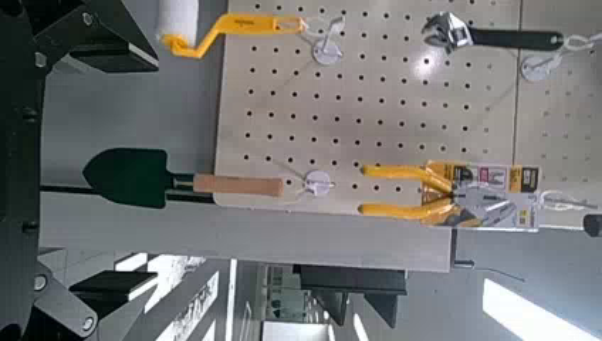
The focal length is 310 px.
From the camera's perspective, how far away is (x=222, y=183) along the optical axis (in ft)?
1.015

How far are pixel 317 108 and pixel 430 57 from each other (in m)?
0.169

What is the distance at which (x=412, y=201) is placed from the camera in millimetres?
406

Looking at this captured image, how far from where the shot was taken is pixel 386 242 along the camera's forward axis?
1.414ft

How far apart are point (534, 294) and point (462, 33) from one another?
8.260 ft

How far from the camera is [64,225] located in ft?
1.399

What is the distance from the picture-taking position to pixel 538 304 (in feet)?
6.960

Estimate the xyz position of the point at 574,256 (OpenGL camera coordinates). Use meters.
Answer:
(1.895, -0.587, -2.124)

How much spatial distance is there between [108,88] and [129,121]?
5.6 cm

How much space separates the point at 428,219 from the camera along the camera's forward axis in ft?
1.064

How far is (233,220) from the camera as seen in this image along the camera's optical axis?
42.9 cm

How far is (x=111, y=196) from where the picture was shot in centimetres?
31.4

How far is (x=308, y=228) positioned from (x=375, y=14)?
0.999 feet

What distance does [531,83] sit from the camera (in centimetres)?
41.3

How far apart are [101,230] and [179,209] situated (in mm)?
114

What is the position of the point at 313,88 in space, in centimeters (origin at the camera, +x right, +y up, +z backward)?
(1.4, 11.1, -40.7)

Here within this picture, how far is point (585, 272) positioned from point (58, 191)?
294.5cm

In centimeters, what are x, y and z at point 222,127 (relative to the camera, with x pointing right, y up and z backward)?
(-10.5, 6.0, -40.3)
